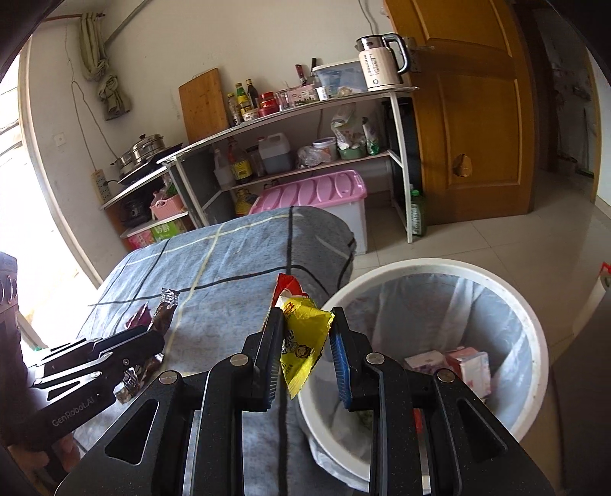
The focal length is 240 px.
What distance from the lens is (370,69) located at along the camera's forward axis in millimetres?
633

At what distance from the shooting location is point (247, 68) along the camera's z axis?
99.6 centimetres

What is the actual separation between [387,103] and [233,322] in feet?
4.181

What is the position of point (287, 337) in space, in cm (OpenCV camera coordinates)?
(-0.8, 4.0, 11.1)

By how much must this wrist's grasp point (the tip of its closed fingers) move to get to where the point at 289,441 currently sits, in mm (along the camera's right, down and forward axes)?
(-12, 107, 13)

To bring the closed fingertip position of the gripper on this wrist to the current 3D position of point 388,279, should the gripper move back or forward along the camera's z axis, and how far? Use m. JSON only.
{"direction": "forward", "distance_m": 0.134}

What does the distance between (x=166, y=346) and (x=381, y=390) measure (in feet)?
0.939

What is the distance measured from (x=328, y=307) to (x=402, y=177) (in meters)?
1.092

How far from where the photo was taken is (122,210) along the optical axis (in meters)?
1.204

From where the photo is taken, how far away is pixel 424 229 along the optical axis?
1.066 m

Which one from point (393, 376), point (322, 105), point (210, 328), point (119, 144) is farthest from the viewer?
point (119, 144)

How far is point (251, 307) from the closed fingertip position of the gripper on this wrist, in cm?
15.6

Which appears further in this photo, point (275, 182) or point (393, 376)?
point (275, 182)

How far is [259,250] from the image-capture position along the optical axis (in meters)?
0.375

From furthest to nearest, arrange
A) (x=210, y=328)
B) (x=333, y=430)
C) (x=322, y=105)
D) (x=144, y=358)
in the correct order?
(x=322, y=105)
(x=210, y=328)
(x=333, y=430)
(x=144, y=358)

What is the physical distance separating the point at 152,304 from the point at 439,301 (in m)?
0.436

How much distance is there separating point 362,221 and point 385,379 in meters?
0.947

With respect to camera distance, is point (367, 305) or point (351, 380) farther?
point (367, 305)

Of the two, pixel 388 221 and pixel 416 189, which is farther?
pixel 388 221

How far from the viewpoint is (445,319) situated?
0.256m

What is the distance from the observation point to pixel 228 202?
1.423m

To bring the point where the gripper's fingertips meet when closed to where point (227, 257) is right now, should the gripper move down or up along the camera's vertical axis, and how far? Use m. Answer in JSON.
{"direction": "up", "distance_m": 0.035}

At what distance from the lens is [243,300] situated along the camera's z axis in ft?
0.926

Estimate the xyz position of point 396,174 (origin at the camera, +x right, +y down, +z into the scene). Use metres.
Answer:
(0.515, -0.458, 1.187)

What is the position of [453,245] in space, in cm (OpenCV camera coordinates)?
(72.0, -5.7, 97.3)

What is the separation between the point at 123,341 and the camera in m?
0.134

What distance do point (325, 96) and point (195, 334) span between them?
91.5 centimetres
